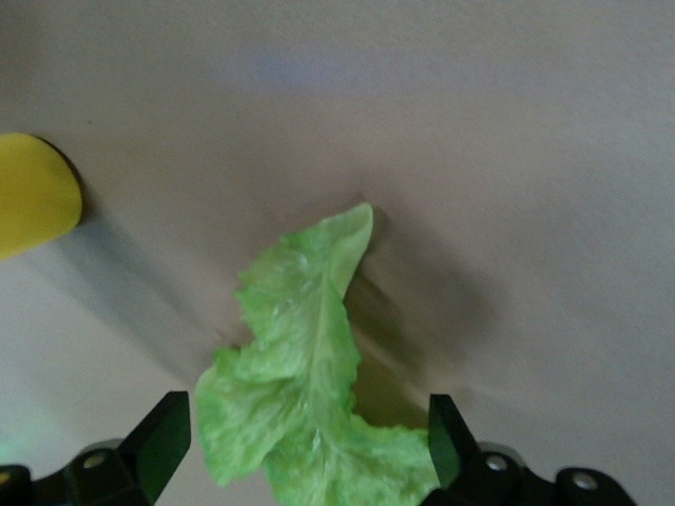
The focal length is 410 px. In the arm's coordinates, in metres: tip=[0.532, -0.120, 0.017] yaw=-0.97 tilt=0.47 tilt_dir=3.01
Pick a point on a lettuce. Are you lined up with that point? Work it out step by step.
Lettuce: pixel (307, 349)
Where the gripper would land: (313, 403)
Gap right in the image ≈ -0.004 m
Gap up in the image ≈ 0.023 m
Image right, in the arm's axes = (cos(yaw), sin(yaw)) = (cos(-0.97), sin(-0.97)) = (0.565, -0.825)
Image up, in the arm's axes = (-sin(yaw), cos(yaw)) = (0.825, 0.565)
Move = gap right × image right + gap up × image up = -0.004 × (0.565, -0.825) + 0.023 × (0.825, 0.565) = (0.017, 0.016) m
Target = tip + move = (0.532, -0.120) + (0.017, 0.016) = (0.549, -0.104) m
Distance to move = √(0.017² + 0.016²) = 0.023 m
Lined up (within 0.02 m)? 0.023 ≥ 0.02, so no
